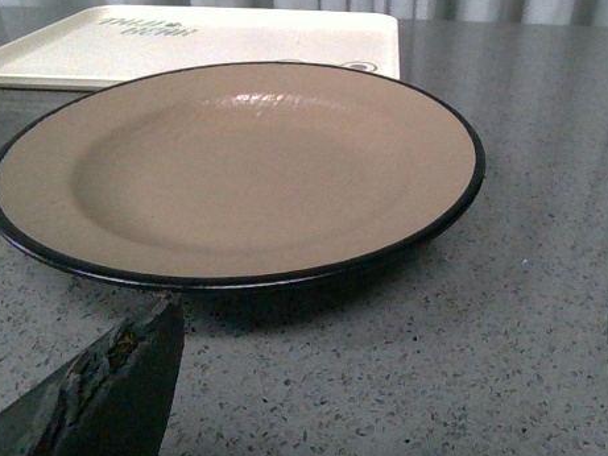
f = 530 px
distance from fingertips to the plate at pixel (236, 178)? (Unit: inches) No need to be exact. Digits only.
8
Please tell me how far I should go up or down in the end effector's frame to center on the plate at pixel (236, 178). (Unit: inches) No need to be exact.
down by 3
